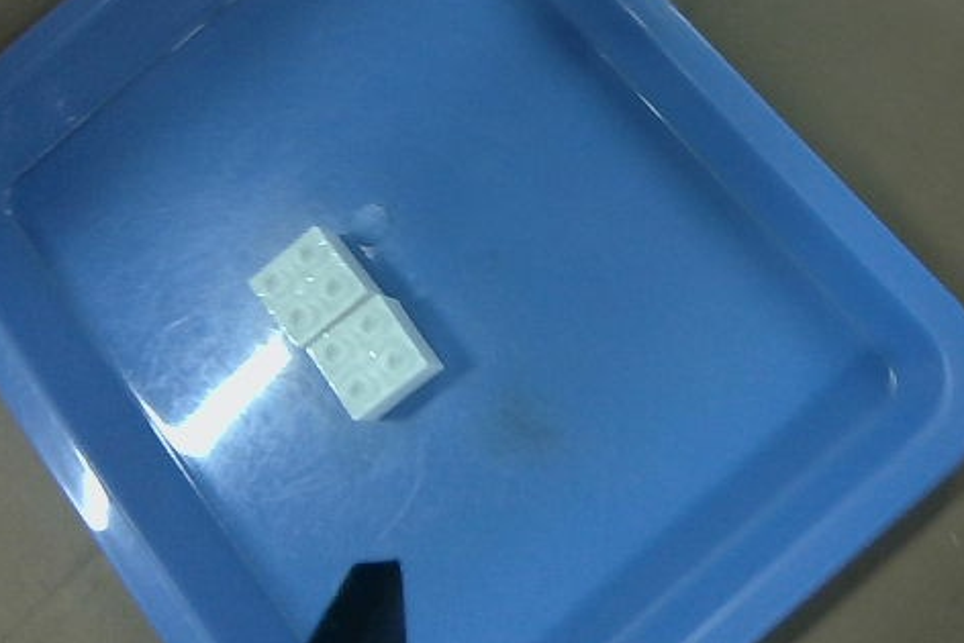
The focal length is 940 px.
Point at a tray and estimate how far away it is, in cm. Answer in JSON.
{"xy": [378, 37], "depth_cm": 37.0}
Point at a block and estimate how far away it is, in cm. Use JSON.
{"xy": [374, 358], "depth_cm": 32.7}
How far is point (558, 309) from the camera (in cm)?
34.2
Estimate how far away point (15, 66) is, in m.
0.35
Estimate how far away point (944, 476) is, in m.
0.32
